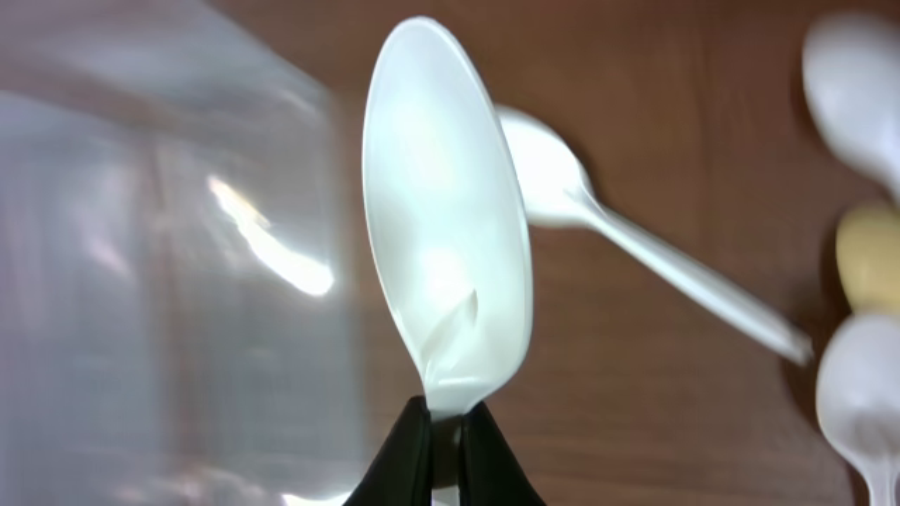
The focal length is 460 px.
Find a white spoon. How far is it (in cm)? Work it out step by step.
Position in the image: (858, 387)
Endpoints: (858, 316), (858, 470)
Apparent size = 470 − 316 = 154 px
Actual size ≈ 6.0 cm
Distance = focal length × actual size / apparent size = 460 × 6.0 / 154 = 17.9 cm
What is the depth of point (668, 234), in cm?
19.1
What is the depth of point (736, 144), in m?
0.182
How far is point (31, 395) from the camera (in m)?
0.303
